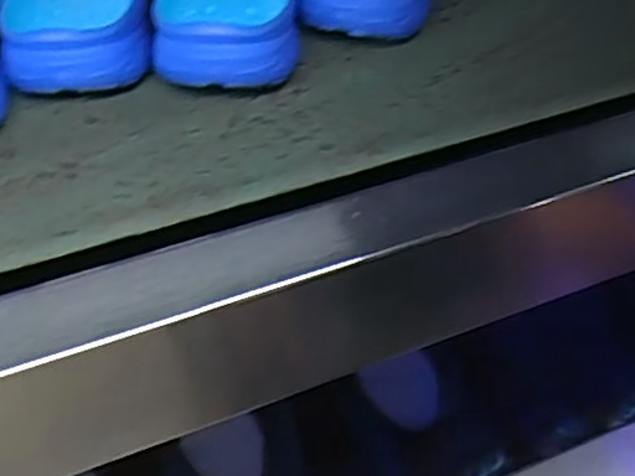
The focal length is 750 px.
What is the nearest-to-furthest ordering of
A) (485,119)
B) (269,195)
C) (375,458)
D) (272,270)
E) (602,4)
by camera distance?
(272,270), (269,195), (485,119), (602,4), (375,458)

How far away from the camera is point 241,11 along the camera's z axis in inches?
17.64

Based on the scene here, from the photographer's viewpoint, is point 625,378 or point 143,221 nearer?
point 143,221

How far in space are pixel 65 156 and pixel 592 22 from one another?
32.8 cm

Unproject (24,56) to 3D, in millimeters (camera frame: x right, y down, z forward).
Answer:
(-151, -94, 392)

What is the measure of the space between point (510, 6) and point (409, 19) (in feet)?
0.256

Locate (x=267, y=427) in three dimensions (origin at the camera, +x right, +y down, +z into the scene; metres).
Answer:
(-0.049, 0.188, 0.744)

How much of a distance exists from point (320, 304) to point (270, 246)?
0.421 meters

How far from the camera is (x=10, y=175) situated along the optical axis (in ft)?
1.244

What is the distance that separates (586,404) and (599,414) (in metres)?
0.017

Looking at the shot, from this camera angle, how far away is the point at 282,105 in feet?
1.358

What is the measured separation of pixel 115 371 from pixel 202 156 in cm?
38.6

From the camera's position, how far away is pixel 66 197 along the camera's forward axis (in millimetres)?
368

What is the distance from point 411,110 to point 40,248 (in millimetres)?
204

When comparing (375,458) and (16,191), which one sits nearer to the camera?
(16,191)

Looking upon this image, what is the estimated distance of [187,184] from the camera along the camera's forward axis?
1.226 ft

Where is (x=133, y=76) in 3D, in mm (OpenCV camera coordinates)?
(-101, -89, 417)

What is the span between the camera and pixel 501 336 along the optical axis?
0.822 meters

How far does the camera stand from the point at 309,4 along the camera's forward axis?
1.431ft

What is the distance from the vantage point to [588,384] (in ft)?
2.617

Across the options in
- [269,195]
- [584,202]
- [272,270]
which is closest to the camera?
[272,270]

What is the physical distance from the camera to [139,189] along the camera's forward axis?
1.218ft

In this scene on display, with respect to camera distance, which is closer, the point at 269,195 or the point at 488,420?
the point at 269,195
